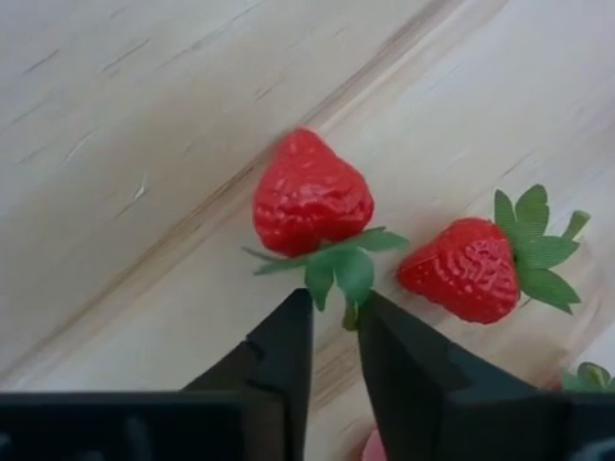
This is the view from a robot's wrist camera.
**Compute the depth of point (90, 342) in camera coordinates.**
12.1 centimetres

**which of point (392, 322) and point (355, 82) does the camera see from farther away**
point (355, 82)

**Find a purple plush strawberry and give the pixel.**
I don't see the purple plush strawberry anywhere in the frame.

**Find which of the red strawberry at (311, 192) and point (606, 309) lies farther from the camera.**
point (606, 309)

